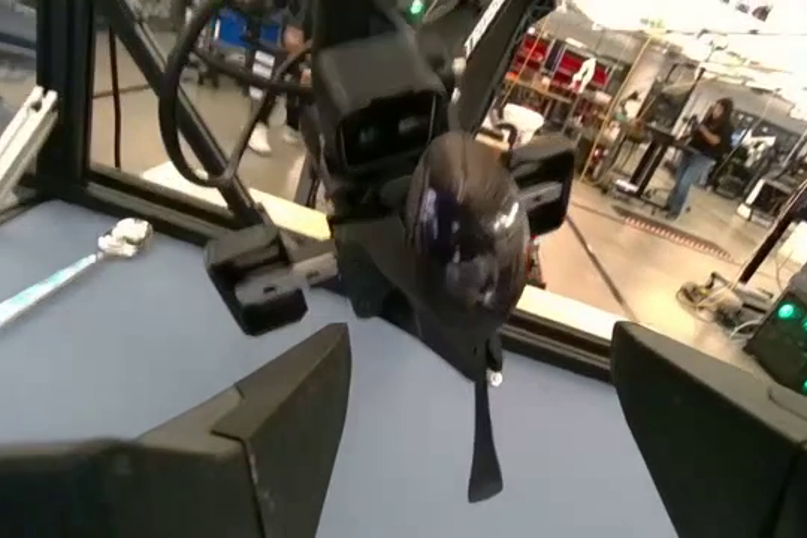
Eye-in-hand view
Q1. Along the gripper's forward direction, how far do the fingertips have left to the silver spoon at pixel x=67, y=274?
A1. approximately 26.9 centimetres

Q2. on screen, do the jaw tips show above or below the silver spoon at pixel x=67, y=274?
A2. below

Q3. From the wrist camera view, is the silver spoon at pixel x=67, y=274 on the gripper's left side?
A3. yes

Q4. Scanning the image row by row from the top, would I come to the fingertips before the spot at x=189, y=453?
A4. yes

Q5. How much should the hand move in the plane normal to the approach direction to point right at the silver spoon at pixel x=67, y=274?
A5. 30.5 centimetres left, 8.7 centimetres down

